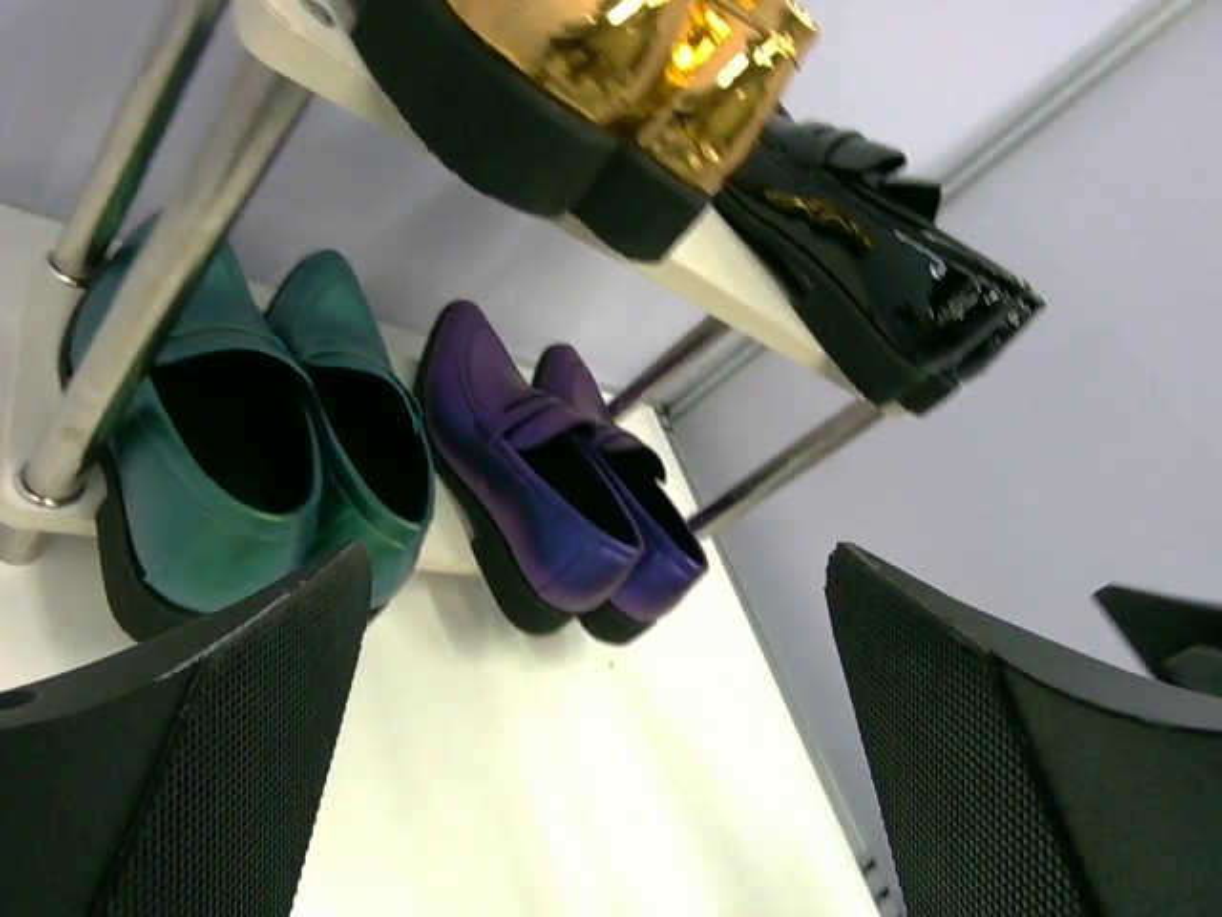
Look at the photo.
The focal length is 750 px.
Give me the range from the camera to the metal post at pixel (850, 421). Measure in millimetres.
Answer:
570 mm
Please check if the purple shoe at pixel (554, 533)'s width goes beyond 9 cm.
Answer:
Yes
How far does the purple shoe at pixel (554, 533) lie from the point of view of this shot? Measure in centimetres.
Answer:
52.4 cm
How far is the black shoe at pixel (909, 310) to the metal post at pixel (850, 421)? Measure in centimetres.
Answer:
15.0 cm
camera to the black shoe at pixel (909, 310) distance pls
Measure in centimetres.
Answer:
43.1 cm
